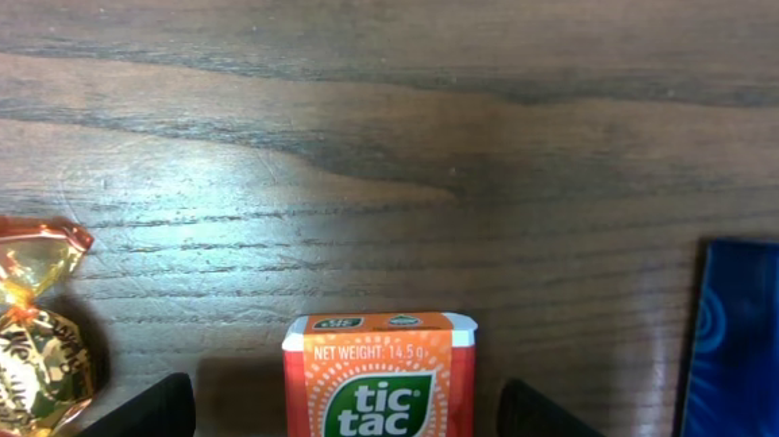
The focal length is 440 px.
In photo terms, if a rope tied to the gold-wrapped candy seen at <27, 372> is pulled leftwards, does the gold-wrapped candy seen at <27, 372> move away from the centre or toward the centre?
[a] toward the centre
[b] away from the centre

b

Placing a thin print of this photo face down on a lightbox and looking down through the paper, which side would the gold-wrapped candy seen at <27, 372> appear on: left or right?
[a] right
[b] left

a

